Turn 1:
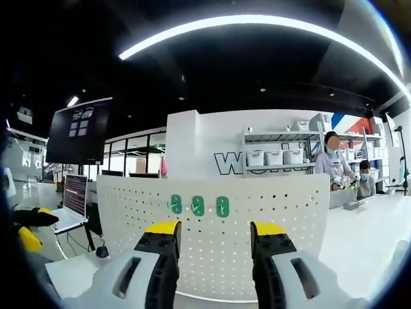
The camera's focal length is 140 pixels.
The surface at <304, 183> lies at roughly 0.23 m from the camera.
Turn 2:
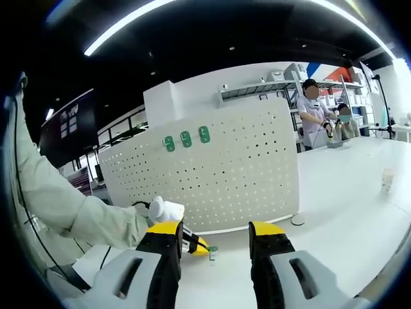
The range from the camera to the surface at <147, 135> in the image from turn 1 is 3.98 m.
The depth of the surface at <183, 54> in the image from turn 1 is 1.67 m.
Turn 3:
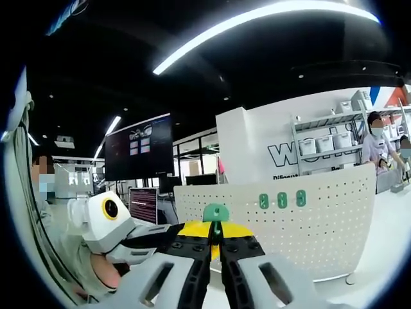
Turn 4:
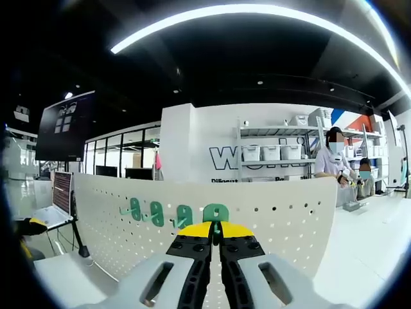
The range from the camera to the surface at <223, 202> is 0.18 m.
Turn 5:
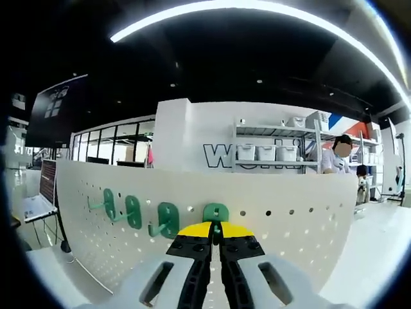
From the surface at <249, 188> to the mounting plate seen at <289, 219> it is 0.06 m.
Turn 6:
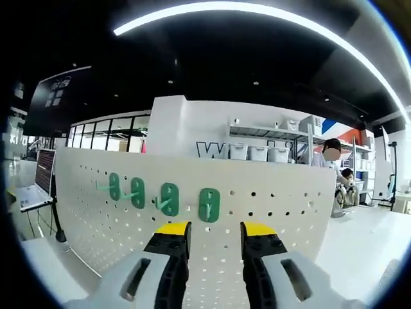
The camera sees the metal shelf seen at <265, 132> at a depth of 2.36 m.
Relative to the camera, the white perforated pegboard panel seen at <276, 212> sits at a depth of 0.15 m.
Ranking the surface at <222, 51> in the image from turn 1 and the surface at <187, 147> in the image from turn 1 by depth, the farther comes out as the surface at <187, 147> in the image from turn 1.
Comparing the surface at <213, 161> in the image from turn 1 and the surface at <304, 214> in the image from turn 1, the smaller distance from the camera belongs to the surface at <304, 214> in the image from turn 1.
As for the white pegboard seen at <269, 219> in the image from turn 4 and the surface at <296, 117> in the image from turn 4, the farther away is the surface at <296, 117> in the image from turn 4.
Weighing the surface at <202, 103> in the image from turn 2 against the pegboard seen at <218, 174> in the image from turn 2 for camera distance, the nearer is the pegboard seen at <218, 174> in the image from turn 2.
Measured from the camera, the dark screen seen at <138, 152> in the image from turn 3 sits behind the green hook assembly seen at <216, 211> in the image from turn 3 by 0.59 m.
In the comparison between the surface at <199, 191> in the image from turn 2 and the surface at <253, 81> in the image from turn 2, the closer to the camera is the surface at <199, 191> in the image from turn 2.
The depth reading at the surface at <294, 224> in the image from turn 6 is 0.15 m.
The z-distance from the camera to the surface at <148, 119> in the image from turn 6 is 3.47 m.
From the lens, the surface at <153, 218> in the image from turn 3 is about 0.70 m away.
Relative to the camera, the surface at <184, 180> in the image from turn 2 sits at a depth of 0.38 m.
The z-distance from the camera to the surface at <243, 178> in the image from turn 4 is 2.61 m.
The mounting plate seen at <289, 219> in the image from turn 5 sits 0.11 m from the camera.
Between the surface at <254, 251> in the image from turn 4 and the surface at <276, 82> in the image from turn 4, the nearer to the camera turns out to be the surface at <254, 251> in the image from turn 4.
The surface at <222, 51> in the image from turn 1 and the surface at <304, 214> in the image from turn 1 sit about 2.29 m from each other.
